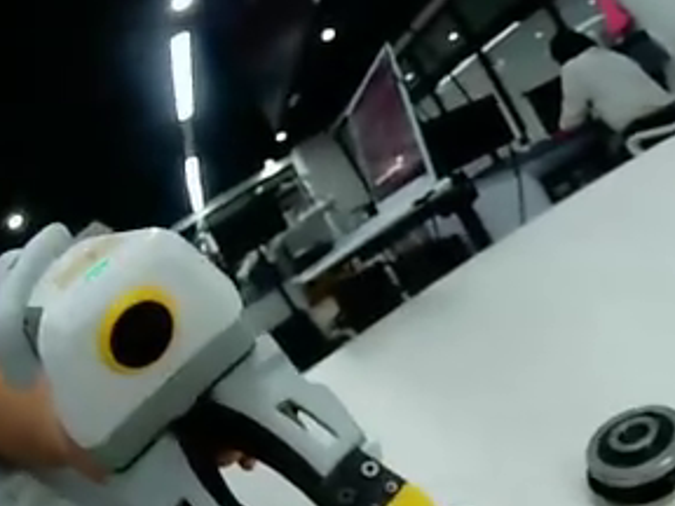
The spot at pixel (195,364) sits 5.3 inches from the camera.
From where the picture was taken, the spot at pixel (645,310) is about 11.0 inches away.
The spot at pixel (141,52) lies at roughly 107.5 inches from the camera.
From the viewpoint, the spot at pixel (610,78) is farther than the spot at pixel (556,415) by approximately 59.6 inches.
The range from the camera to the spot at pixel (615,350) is 10.1 inches.
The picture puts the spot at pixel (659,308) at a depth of 10.7 inches.
